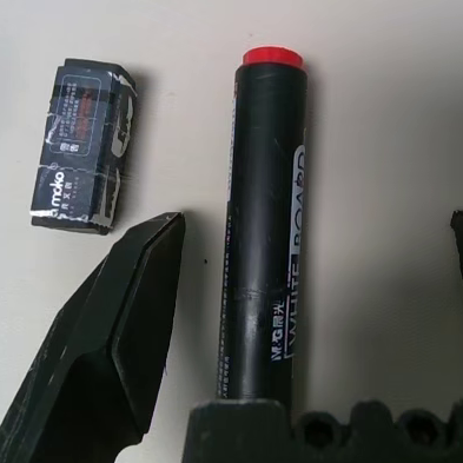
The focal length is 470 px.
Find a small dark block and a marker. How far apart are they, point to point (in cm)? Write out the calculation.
Small dark block: at (84, 149), depth ≈ 11.5 cm
Marker: at (264, 226), depth ≈ 11.0 cm
Offset in the image plane ≈ 4.9 cm
Depth offset = 11.5 - 11.0 = 0.5 cm
Straight-line distance = sqrt(offset in the image plane^2 + depth offset^2) = sqrt(4.9^2 + 0.5^2) = 4.9 cm
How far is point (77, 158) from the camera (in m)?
0.12
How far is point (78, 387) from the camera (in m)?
0.07
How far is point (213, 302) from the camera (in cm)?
12.3
